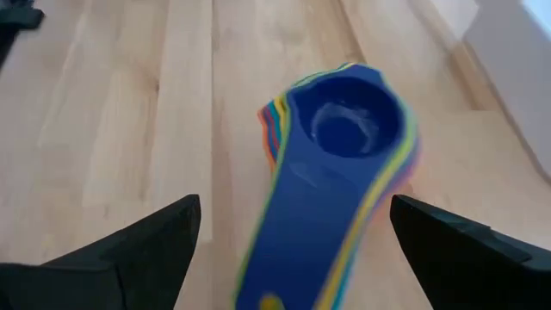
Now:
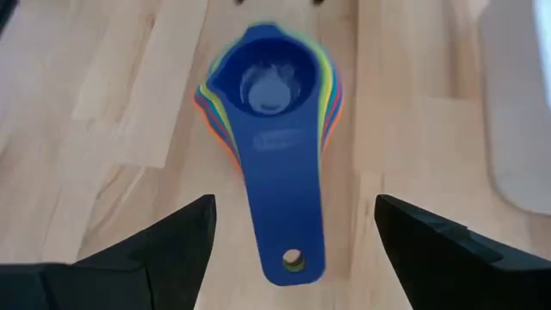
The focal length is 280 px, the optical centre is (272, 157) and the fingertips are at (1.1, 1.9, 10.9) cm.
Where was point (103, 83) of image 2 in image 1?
[114, 158]
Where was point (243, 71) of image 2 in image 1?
[322, 103]
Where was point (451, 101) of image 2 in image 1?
[473, 112]
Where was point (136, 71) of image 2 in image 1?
[151, 140]
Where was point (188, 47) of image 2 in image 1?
[203, 106]
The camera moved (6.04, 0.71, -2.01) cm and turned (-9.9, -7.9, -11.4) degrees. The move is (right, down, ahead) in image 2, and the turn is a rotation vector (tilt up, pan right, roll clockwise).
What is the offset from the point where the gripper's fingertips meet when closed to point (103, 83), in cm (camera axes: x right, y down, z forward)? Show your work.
Same point in image 1: (114, 158)
Lens distortion: small
Corrected for the turn = (114, 158) rotated by (9.9, 7.9, 11.4) degrees = (166, 84)
Shift in x = 166 − 103 = 63 px
Pixels from centre = 166 − 272 = -106 px
Depth = (focal length × move right − pixels from centre × move ahead) ÷ shift = (280 × 6.04 − (-106) × (-2.01)) ÷ 63 = (1691.2 − 213.06) ÷ 63 = 1478.14 ÷ 63 = 23.5 cm
Right of the camera ≈ -14.4 cm
Down from the camera ≈ -6.3 cm
Offset = (right, down, depth) − fingertips = (-14.4, -6.3, 23.5) − (1.1, 1.9, 10.9) = (-15.5, -8.2, 12.6) cm
Between the fingers? no
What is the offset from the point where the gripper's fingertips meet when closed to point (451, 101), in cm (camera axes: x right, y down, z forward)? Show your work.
Same point in image 1: (473, 112)
Lens distortion: small
Corrected for the turn = (473, 112) rotated by (9.9, 7.9, 11.4) degrees = (558, 104)
Shift in x = 558 − 451 = 107 px
Pixels from centre = 558 − 272 = 286 px
Depth = (focal length × move right − pixels from centre × move ahead) ÷ shift = (280 × 6.04 − 286 × (-2.01)) ÷ 107 = (1691.2 − (-574.86)) ÷ 107 = 2266.06 ÷ 107 = 21.2 cm
Right of the camera ≈ 13.8 cm
Down from the camera ≈ -4.3 cm
Offset = (right, down, depth) − fingertips = (13.8, -4.3, 21.2) − (1.1, 1.9, 10.9) = (12.7, -6.2, 10.3) cm
Between the fingers? no
